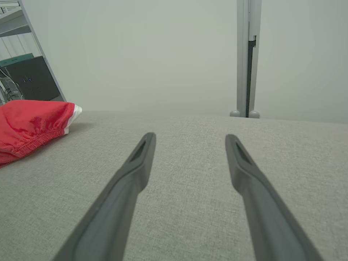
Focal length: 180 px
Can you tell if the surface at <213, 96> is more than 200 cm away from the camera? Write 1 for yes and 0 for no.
0
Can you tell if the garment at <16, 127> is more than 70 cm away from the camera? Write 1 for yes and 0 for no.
0
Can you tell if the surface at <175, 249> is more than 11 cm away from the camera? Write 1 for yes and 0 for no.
1
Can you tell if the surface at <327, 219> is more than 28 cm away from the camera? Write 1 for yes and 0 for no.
0
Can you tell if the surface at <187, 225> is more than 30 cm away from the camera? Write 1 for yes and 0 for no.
0
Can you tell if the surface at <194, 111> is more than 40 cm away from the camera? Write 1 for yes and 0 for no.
1
